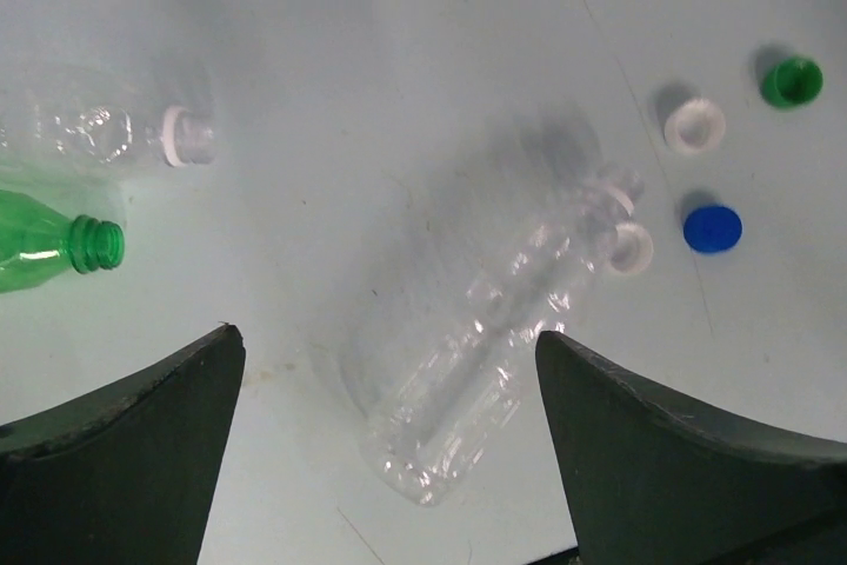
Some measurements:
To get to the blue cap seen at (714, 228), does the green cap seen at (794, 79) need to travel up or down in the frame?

down

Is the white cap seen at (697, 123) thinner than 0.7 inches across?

no

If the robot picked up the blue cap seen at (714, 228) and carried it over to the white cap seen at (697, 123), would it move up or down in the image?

up

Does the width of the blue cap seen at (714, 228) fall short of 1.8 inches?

yes

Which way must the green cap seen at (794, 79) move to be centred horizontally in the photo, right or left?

left

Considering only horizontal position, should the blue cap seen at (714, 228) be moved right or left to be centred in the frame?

left

